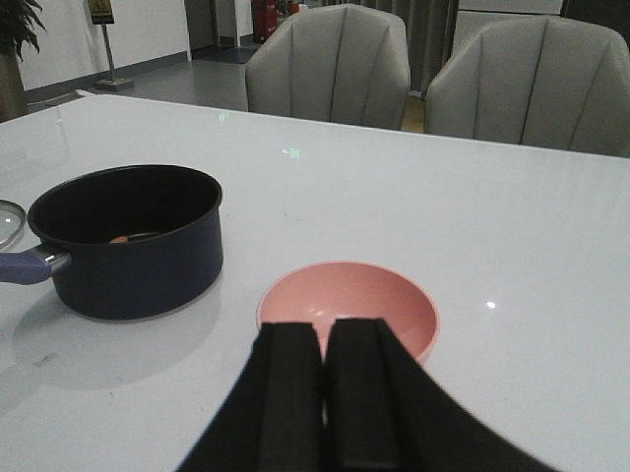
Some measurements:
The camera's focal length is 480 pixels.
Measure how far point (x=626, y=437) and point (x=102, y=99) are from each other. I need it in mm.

Looks like 1107 mm.

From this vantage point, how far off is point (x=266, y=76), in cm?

Close to 139.0 cm.

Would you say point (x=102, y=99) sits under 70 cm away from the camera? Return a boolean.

false

